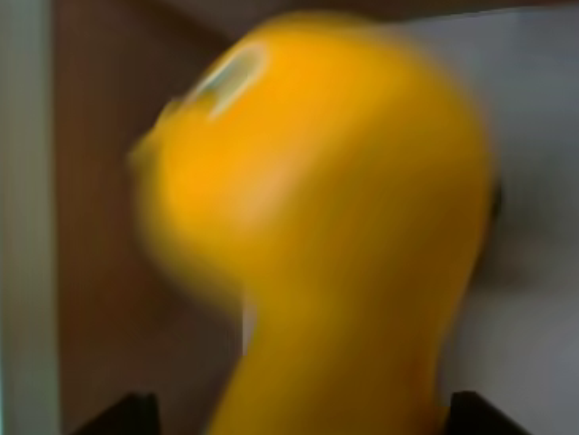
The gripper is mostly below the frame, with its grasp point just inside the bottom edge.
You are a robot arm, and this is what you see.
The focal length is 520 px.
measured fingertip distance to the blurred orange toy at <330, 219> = 3.9 centimetres
